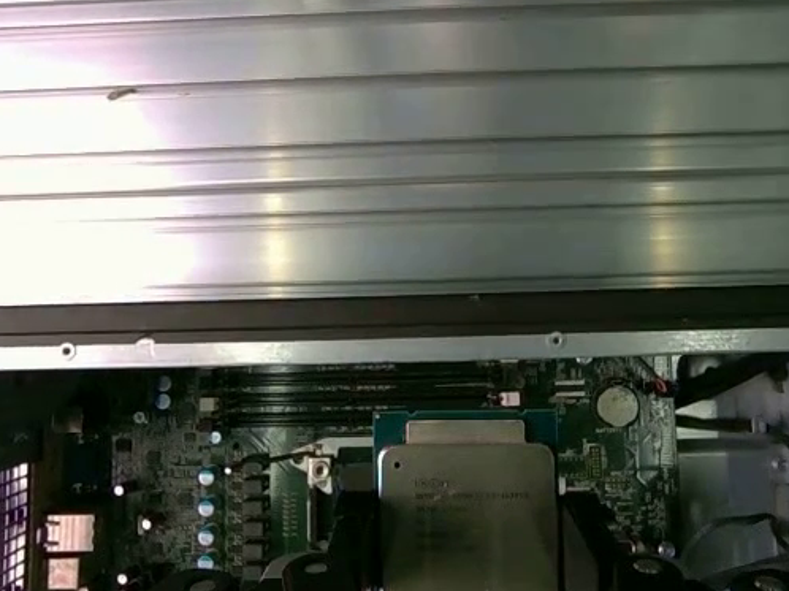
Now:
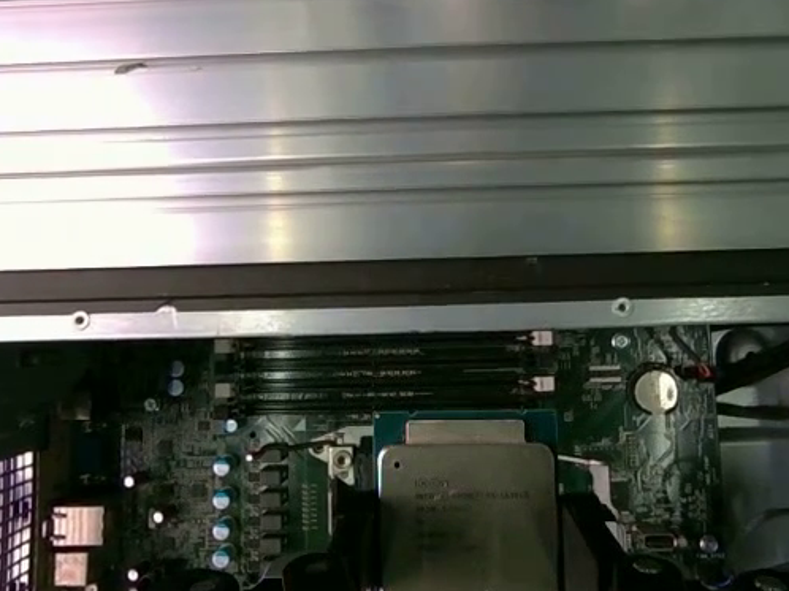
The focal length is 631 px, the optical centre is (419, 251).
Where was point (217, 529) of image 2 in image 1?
[202, 536]
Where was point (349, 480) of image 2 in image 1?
[327, 489]
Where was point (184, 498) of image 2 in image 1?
[171, 506]
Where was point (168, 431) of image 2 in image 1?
[156, 442]
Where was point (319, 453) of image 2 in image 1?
[299, 464]
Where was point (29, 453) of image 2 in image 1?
[24, 465]
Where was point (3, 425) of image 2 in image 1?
[0, 440]
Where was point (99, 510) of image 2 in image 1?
[90, 518]
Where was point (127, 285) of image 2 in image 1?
[109, 320]
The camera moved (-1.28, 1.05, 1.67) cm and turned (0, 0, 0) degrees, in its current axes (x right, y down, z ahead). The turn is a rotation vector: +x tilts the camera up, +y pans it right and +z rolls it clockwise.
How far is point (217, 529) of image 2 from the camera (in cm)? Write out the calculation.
Same point in image 1: (202, 536)
Lens distortion: small
With the camera's turn undone = (202, 536) rotated by (0, 0, 0) degrees = (202, 536)
Parallax in x = 202 - 217 = -15 px
Pixels from centre = 202 - 419 = -217 px
Depth = (focal length * move right - pixels from centre * move ahead) / parallax = (631 * (-1.28) - (-217) * 1.67) / (-15) = (-807.68 - (-362.39)) / (-15) = -445.29 / (-15) = 29.7 cm
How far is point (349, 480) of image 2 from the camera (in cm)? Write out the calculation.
Same point in image 1: (327, 489)
Lens distortion: small
With the camera's turn undone = (327, 489) rotated by (0, 0, 0) degrees = (327, 489)
Parallax in x = 327 - 349 = -22 px
Pixels from centre = 327 - 419 = -92 px
Depth = (focal length * move right - pixels from centre * move ahead) / parallax = (631 * (-1.28) - (-92) * 1.67) / (-22) = (-807.68 - (-153.64)) / (-22) = -654.04 / (-22) = 29.7 cm
